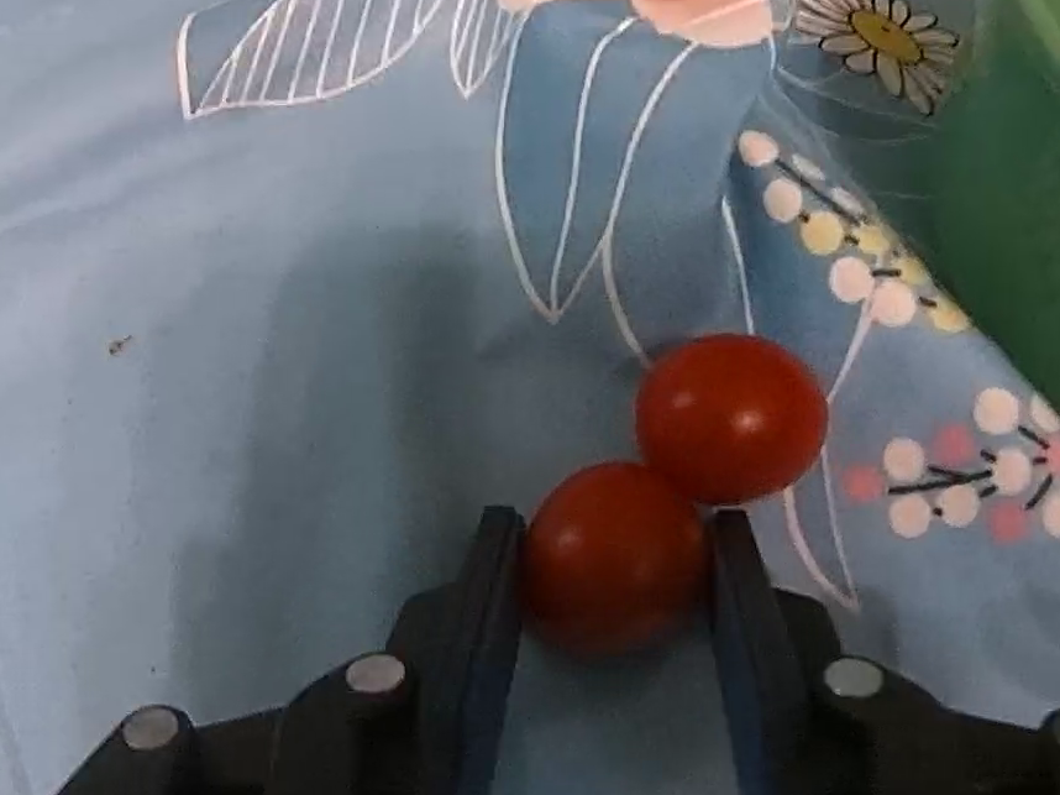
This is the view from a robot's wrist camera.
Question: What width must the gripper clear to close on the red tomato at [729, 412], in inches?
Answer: 1.2 inches wide.

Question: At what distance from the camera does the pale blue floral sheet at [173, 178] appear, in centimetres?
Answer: It's 14.5 centimetres away.

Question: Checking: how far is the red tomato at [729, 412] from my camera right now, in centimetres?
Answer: Estimated at 11.4 centimetres.

